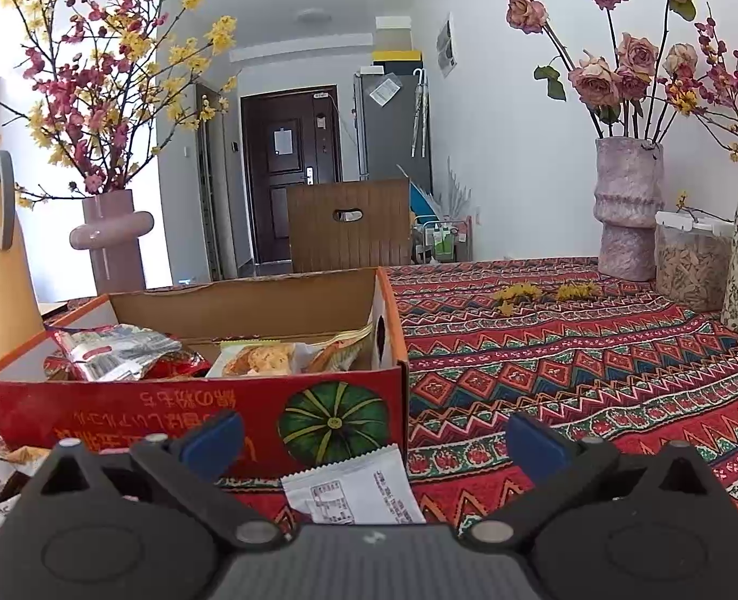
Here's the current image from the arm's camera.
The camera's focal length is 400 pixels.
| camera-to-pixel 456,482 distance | 8.0 in |
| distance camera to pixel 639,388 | 10.4 in |
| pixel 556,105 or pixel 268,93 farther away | pixel 268,93 |
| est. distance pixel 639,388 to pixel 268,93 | 189.7 in |
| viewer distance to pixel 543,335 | 15.3 in |
